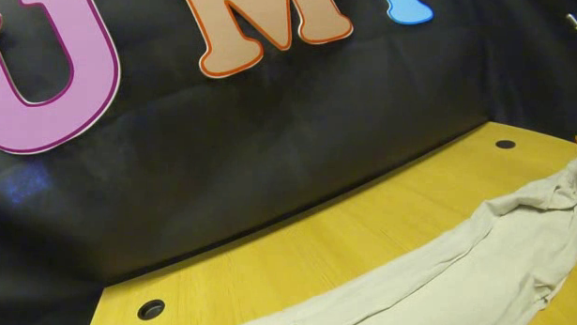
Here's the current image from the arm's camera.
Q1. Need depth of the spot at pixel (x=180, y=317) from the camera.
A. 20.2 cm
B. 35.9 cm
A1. B.

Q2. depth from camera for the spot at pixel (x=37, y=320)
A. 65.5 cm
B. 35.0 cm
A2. B.

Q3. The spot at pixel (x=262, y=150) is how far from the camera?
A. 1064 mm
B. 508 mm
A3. B.

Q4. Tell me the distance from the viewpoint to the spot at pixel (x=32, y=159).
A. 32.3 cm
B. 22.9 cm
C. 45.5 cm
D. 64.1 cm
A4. A.

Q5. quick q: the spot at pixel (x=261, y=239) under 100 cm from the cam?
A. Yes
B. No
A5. A.

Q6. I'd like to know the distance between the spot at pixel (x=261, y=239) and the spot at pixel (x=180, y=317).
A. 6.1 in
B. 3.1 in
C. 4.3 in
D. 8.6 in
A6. D.

